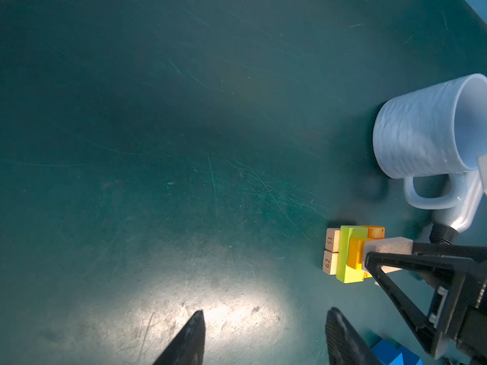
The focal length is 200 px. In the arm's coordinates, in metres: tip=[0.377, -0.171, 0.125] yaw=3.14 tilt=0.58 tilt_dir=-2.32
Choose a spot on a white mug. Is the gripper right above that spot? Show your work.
White mug: pixel (435, 130)
Spot straight below the gripper: (215, 251)
Error right in the image ≈ 0.204 m
Error up in the image ≈ 0.112 m
Image right, in the arm's axes = (cos(yaw), sin(yaw)) = (cos(3.14), sin(3.14)) = (-1.000, 0.002)
Image up, in the arm's axes = (-sin(yaw), cos(yaw)) = (-0.002, -1.000)
Move = error right * image right + error up * image up = 0.204 * (-1.000, 0.002) + 0.112 * (-0.002, -1.000) = (-0.204, -0.112) m
Target = tip + move = (0.377, -0.171) + (-0.204, -0.112) = (0.173, -0.283) m
Distance to move = sqrt((-0.204)^2 + (-0.112)^2) = 0.233 m
Lined up (within 0.02 m)? 0.233 >= 0.02, so no
